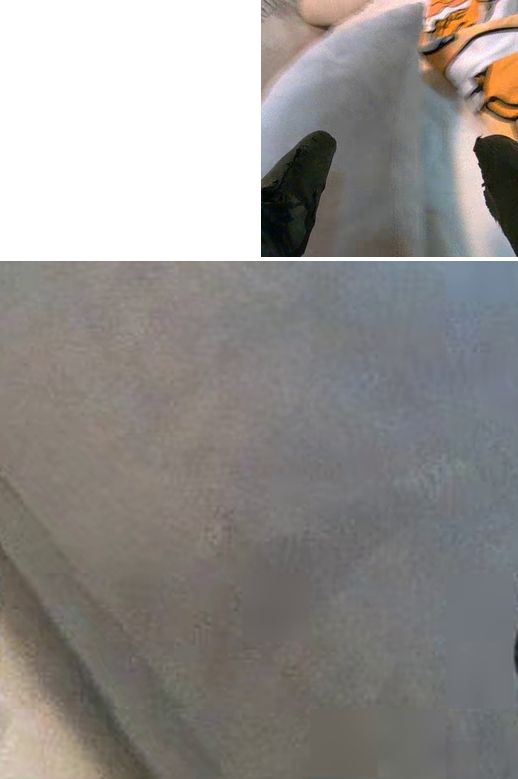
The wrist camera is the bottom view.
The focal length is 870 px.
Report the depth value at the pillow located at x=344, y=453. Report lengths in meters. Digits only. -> 0.200
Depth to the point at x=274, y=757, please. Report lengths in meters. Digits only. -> 0.187
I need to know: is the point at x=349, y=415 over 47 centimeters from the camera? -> No
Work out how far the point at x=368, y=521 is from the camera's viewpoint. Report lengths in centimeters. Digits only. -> 19.2
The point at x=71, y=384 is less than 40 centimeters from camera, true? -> Yes
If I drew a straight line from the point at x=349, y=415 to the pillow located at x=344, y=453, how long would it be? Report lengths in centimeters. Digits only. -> 1.0
